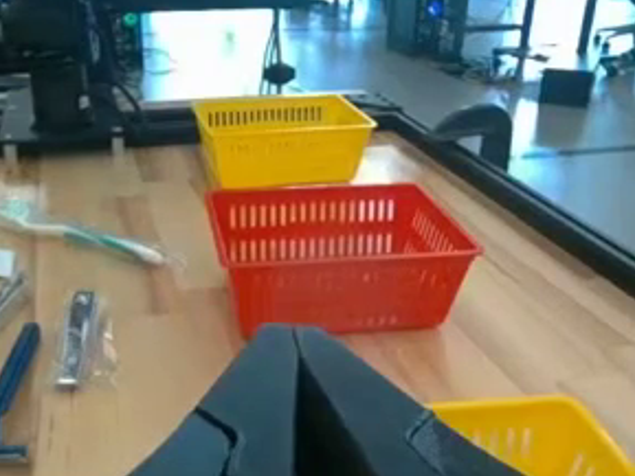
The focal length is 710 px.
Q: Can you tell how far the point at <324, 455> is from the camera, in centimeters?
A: about 8.0 cm
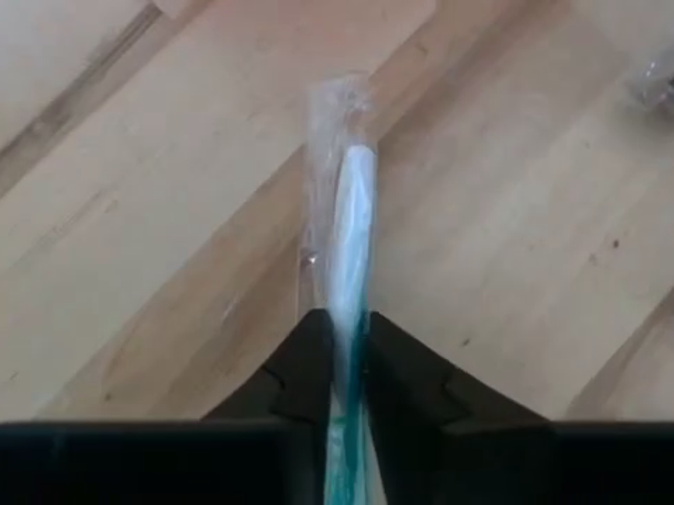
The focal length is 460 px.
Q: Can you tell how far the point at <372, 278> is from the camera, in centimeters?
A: about 11.1 cm
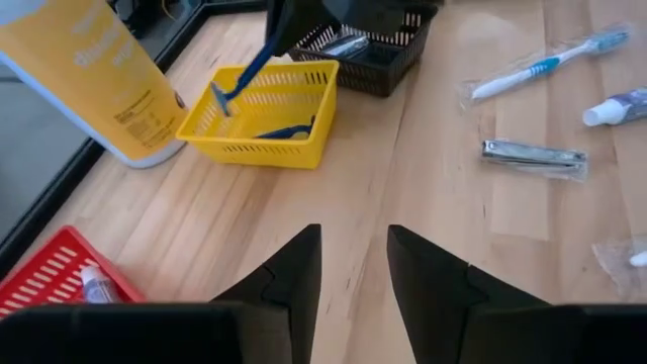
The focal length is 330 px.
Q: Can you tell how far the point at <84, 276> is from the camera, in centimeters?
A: about 30.2 cm
